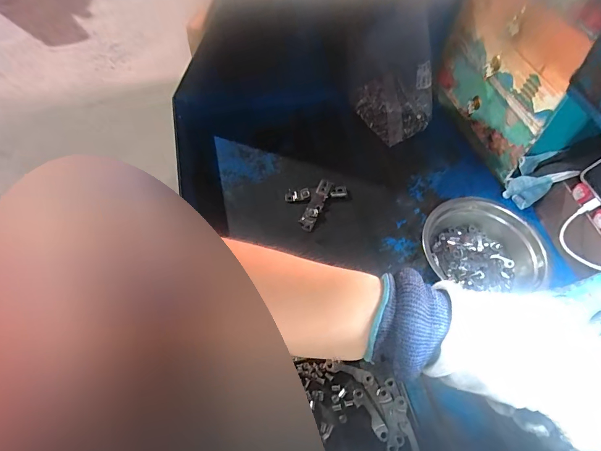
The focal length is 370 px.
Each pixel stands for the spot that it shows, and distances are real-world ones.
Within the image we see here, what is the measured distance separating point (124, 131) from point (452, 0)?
1292 mm

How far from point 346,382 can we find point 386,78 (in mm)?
472

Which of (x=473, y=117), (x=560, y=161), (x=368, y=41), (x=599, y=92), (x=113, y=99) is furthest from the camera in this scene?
(x=113, y=99)

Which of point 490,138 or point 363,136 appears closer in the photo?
point 490,138

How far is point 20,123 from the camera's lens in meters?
1.498

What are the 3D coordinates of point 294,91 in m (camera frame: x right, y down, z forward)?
(-0.008, -0.216, 0.600)

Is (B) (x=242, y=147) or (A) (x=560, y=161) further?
(B) (x=242, y=147)

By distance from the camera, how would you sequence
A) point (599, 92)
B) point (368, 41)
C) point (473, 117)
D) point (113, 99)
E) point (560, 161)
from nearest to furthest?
point (599, 92) → point (560, 161) → point (368, 41) → point (473, 117) → point (113, 99)

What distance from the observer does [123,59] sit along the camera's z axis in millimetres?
1653

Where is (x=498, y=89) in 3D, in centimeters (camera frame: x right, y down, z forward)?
(27.7, -19.0, 51.0)

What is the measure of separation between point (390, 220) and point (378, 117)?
0.647 feet

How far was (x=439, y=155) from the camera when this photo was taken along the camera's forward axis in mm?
563

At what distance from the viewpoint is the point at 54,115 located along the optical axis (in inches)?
58.64

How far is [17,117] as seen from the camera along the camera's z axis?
151.0 centimetres

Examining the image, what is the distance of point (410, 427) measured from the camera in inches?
12.39

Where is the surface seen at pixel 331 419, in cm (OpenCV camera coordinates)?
(2.7, 16.9, 32.0)

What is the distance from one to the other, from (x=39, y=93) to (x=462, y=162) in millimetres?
1727

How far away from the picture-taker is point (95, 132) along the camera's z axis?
148.2cm

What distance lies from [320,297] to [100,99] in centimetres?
162.8

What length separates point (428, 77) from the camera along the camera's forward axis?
549 mm

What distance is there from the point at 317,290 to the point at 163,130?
134.5cm

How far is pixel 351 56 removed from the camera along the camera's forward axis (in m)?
0.536

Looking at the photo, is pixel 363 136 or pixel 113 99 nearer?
pixel 363 136
